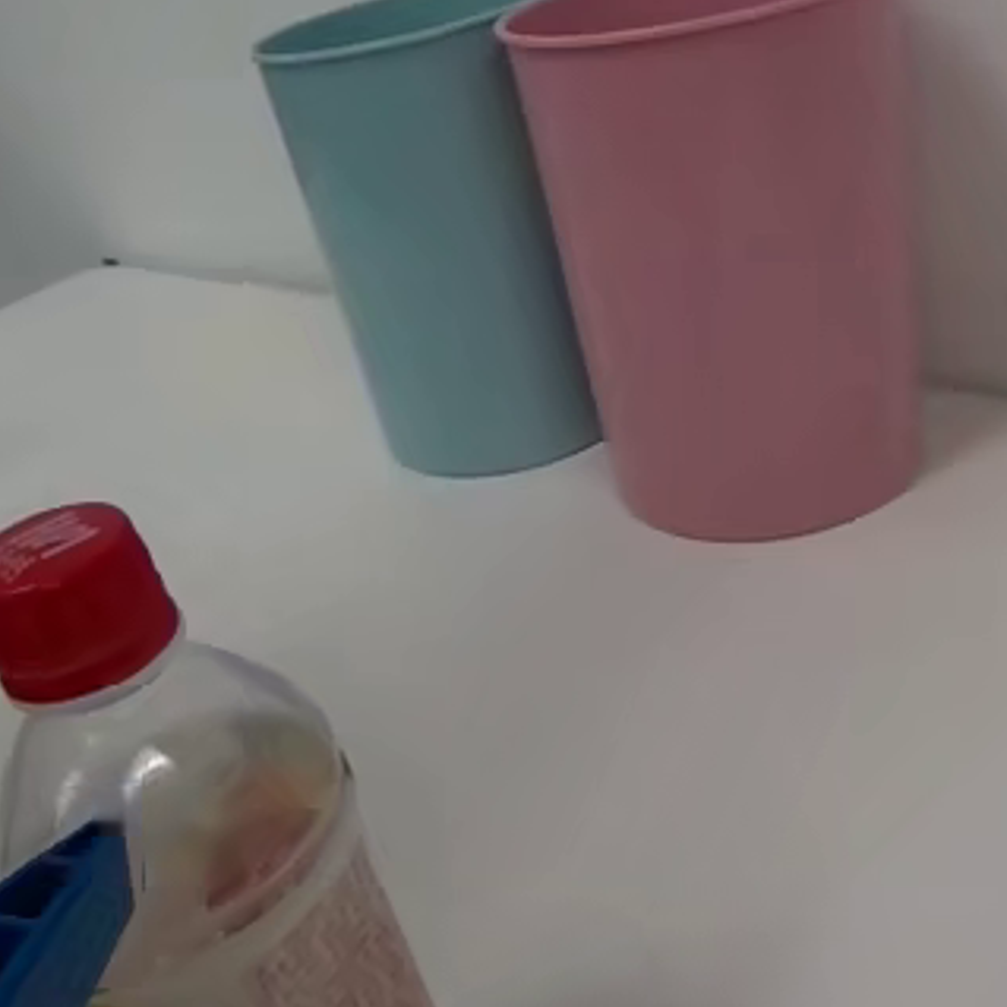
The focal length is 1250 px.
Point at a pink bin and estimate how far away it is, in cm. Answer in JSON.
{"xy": [740, 247], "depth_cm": 48.2}
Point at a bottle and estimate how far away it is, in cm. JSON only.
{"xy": [247, 989], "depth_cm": 22.8}
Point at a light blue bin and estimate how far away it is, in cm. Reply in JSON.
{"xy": [443, 235], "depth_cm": 58.4}
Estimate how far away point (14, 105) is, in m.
1.107
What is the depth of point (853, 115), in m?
0.469
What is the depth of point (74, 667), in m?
0.208
